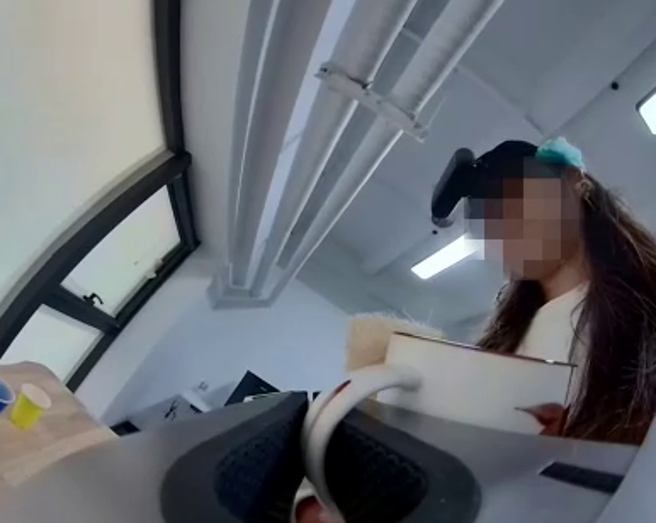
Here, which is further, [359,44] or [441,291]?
[441,291]

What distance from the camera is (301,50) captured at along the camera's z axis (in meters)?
0.768

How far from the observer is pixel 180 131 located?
1.006 meters

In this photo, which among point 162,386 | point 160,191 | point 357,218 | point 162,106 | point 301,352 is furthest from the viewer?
point 357,218

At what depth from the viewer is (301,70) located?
2.712 ft

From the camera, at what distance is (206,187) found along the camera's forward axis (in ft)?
4.146

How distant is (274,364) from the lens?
2540mm

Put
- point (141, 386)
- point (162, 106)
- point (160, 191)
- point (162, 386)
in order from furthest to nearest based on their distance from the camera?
point (162, 386) → point (141, 386) → point (160, 191) → point (162, 106)

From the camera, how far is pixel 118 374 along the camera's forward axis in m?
1.211

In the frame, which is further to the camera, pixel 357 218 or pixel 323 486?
pixel 357 218

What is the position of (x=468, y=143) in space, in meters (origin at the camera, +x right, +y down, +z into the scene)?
(1.122, -0.941, 1.847)

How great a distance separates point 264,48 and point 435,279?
3.024 m

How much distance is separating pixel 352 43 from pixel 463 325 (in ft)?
11.434

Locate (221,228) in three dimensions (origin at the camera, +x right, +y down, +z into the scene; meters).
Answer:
(-0.658, -0.210, 1.516)

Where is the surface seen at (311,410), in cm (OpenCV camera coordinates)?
(-0.6, 5.8, 9.1)

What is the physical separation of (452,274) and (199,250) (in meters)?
2.716

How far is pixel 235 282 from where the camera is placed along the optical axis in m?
2.539

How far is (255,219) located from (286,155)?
0.521m

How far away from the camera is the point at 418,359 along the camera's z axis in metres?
0.101

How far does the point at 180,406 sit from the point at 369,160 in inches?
91.74

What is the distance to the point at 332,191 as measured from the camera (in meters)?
1.239

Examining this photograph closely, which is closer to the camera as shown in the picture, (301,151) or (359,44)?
(359,44)

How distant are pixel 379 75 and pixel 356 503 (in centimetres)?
112.9
